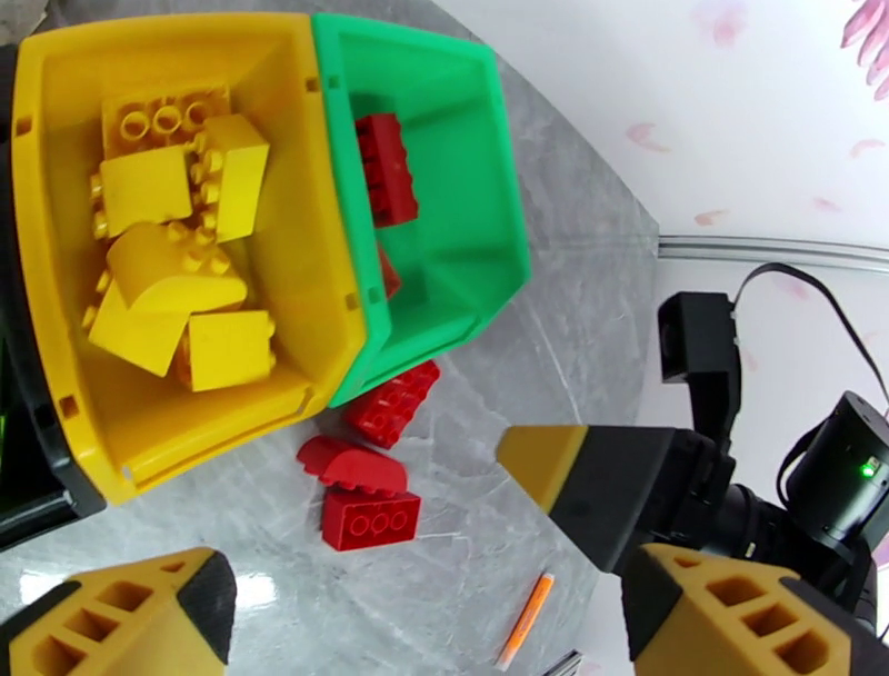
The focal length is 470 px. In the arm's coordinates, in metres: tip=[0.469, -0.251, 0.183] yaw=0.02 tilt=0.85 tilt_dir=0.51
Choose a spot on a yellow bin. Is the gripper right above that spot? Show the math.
Yellow bin: at (333, 278)
Going straight down, the gripper lands at: (219, 438)
Error right in the image ~ 0.038 m
Error up in the image ~ 0.064 m
Image right, in the arm's axes = (cos(yaw), sin(yaw)) = (cos(0.02), sin(0.02)) = (1.000, 0.020)
Image up, in the arm's axes = (-sin(yaw), cos(yaw)) = (-0.020, 1.000)
Move = error right * image right + error up * image up = 0.038 * (1.000, 0.020) + 0.064 * (-0.020, 1.000) = (0.037, 0.065) m
Goal = tip + move = (0.469, -0.251) + (0.037, 0.065) = (0.506, -0.186) m
Distance to move = sqrt(0.037**2 + 0.065**2) = 0.075 m
Lined up (within 0.02 m)? 0.075 >= 0.02, so no
